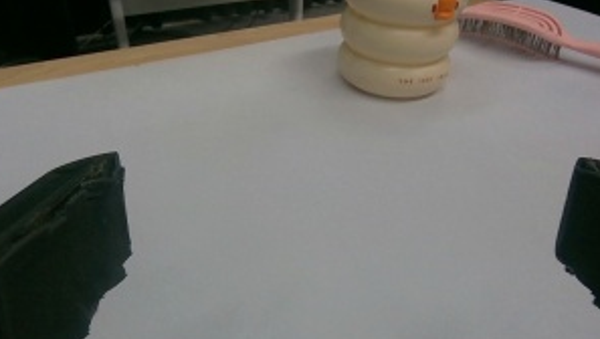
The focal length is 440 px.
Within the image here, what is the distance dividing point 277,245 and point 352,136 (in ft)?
0.41

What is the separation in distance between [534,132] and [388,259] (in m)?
0.20

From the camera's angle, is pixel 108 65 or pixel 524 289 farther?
pixel 108 65

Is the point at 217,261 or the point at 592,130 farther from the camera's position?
the point at 592,130

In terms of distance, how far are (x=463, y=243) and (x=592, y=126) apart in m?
0.20

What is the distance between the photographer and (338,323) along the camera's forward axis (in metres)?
0.21

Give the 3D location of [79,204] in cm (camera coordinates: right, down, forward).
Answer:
(-3.6, 0.6, 7.2)

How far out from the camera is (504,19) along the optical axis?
0.48 metres

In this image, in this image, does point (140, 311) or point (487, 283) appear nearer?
point (140, 311)

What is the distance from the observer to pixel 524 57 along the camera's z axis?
1.550 feet

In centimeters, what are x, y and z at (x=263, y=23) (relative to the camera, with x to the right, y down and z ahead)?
(-18.1, -73.1, 216.3)

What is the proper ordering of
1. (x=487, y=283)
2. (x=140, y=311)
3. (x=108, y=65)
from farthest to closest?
(x=108, y=65)
(x=487, y=283)
(x=140, y=311)

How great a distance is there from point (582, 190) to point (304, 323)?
0.15 metres

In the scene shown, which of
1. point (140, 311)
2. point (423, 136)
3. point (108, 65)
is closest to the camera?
point (140, 311)

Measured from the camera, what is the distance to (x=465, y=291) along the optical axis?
8.83 inches

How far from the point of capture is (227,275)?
227mm

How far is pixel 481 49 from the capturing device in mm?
487

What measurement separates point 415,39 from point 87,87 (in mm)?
281

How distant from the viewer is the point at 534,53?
47.7cm

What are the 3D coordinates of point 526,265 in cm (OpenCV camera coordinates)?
(12.3, 5.2, 23.9)

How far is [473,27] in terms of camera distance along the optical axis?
1.647 ft

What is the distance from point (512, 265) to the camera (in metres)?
0.24

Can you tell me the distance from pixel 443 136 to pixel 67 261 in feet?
1.02
